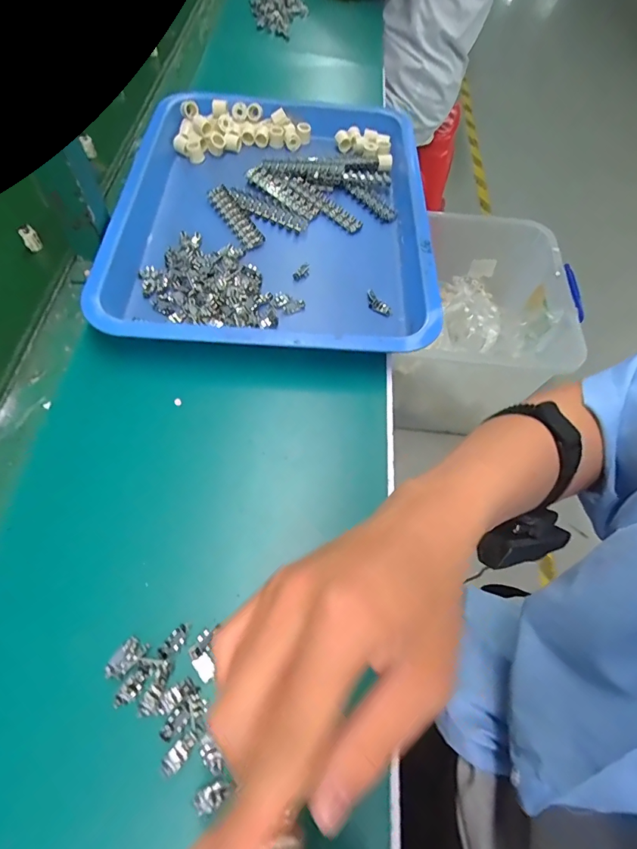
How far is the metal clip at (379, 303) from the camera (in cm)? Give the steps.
Edge pixels: (366, 293), (390, 315)
Real size ≈ 3.5 cm
Size in pixels = √((390 - 366)² + (315 - 293)²) = 33 px
Focal length ≈ 430 px
Distance = focal length × real size / size in pixels = 430 × 3.5 / 33 = 45.6 cm
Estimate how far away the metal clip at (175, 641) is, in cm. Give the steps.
Edge pixels: (188, 626), (162, 658)
Real size ≈ 2.8 cm
Size in pixels = √((188 - 162)² + (658 - 626)²) = 41 px
Distance = focal length × real size / size in pixels = 430 × 2.8 / 41 = 29.4 cm
